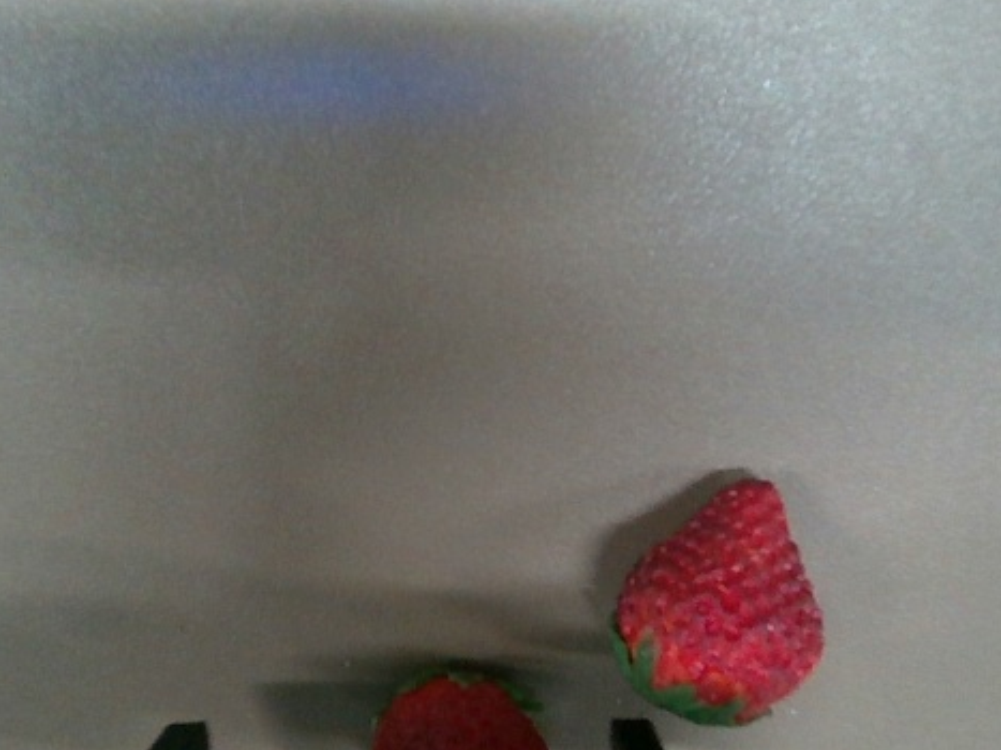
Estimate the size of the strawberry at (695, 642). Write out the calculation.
Actual span ≈ 3.2 cm
Opposite edges: (639, 691), (798, 554)
Span in the image = √((798 − 639)² + (691 − 554)²) = 210 px
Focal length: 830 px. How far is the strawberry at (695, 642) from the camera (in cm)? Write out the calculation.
Distance = focal length × actual span / span in the image = 830 × 3.2 / 210 = 12.6 cm
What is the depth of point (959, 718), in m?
0.152
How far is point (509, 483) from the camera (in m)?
0.138
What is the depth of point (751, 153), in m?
0.117
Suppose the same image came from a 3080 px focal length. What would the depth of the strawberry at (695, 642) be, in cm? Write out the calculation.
Distance = focal length × actual span / span in the image = 3080 × 3.2 / 210 = 46.9 cm
